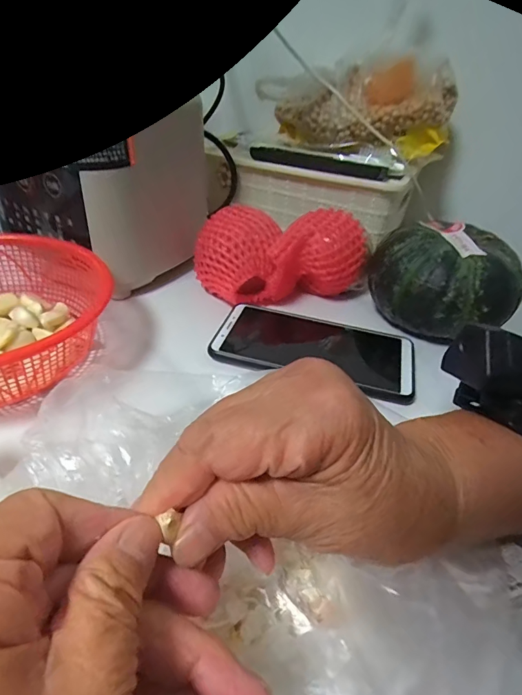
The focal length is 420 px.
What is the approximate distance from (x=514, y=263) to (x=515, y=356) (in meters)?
0.160

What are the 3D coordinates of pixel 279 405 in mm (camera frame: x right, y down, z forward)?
(6, 19, 135)

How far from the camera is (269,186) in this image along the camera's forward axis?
447 millimetres

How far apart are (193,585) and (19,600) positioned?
0.193 ft

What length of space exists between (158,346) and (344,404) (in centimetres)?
23.0

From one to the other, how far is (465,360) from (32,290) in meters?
0.335

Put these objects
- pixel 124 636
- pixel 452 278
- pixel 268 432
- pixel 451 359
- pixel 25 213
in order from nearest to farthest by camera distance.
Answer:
pixel 124 636, pixel 268 432, pixel 451 359, pixel 452 278, pixel 25 213

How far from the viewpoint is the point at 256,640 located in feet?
0.551

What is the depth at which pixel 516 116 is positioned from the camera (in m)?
0.358

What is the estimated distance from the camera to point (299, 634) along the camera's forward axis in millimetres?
173

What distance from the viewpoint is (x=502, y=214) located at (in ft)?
1.440

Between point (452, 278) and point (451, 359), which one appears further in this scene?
point (452, 278)

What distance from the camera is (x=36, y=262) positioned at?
0.349m

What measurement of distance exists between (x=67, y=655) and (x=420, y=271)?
0.310 metres

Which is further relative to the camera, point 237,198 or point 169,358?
point 237,198

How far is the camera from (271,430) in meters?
0.128

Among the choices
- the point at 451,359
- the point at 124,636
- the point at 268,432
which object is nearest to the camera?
the point at 124,636

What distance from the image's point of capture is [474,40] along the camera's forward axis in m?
0.397

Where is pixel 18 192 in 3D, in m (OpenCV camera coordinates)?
(-0.200, -0.128, 0.343)

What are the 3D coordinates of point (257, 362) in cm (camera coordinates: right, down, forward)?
(-0.2, 1.1, 30.9)

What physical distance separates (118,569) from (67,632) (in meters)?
0.019

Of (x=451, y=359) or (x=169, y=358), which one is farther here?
(x=169, y=358)

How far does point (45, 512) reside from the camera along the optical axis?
112mm
